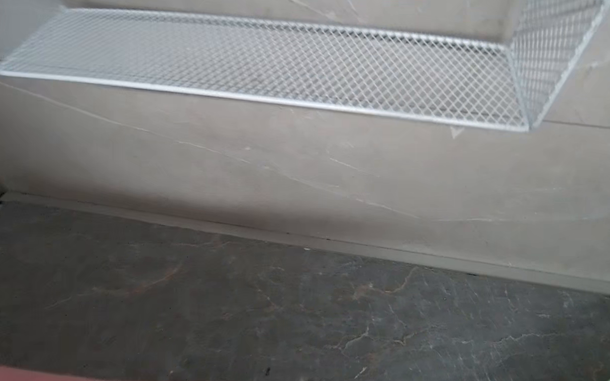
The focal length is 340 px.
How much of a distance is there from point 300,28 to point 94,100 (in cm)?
30.2

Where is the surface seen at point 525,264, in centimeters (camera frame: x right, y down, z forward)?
(33.5, 10.5, 48.2)

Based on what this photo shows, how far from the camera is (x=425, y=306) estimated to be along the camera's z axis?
0.440m

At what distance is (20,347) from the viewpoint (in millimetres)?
438

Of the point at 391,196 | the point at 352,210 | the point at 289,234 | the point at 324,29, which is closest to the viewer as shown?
the point at 324,29

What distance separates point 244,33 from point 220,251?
0.307 m

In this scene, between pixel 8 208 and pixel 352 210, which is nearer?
pixel 352 210

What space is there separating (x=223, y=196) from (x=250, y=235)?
0.070m

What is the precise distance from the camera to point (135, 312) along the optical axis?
1.508ft

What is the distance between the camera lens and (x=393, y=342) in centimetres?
41.3

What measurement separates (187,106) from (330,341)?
32.6 centimetres

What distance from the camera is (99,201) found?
0.607 m

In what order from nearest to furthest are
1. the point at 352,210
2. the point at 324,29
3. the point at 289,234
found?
the point at 324,29, the point at 352,210, the point at 289,234

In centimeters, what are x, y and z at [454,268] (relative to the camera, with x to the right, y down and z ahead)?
(22.2, 10.9, 48.1)

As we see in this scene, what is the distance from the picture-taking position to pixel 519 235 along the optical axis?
0.447 meters

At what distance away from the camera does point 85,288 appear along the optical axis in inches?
19.22

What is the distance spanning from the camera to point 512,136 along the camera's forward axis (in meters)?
0.354

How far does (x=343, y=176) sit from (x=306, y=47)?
0.616ft

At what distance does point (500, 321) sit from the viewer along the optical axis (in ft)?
1.379

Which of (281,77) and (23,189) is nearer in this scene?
(281,77)

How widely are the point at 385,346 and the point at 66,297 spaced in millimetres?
429

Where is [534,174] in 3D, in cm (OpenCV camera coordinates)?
(27.2, -1.7, 38.0)
